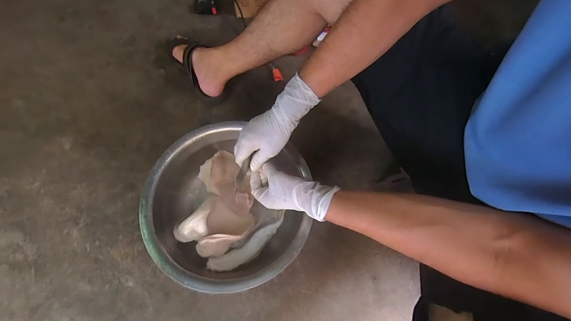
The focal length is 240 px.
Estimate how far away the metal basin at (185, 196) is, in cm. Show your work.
Opposite edges: (139, 220), (312, 220)
True size ~ 37.3 cm
Size in pixels = 312 - 139 = 173 px
Distance = focal length * true size / size in pixels = 240 * 37.3 / 173 = 51.7 cm
